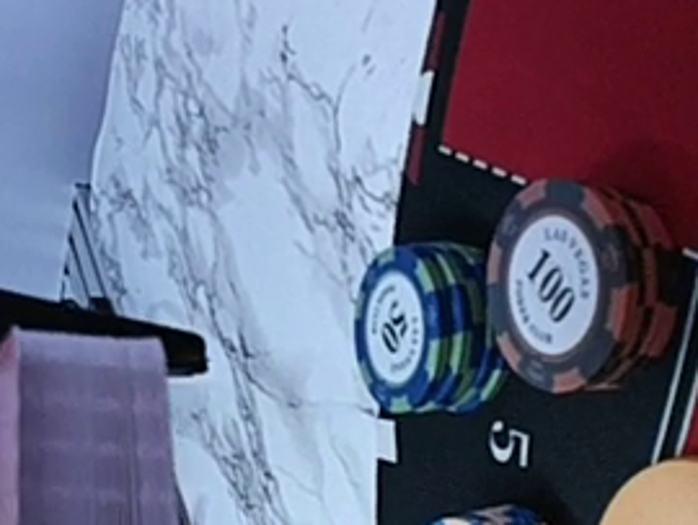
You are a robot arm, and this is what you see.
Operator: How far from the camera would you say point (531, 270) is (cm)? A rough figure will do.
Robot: Along the camera's viewing axis, point (531, 270) is 17 centimeters out.
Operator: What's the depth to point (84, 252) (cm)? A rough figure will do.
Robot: The depth of point (84, 252) is 61 centimeters.
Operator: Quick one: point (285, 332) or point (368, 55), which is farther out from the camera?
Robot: Given point (368, 55) and point (285, 332), the farther one from the lens is point (285, 332).
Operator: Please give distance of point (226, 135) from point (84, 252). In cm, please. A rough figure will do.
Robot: The 3D distance between point (226, 135) and point (84, 252) comes to 28 centimeters.
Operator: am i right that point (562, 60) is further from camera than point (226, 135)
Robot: no
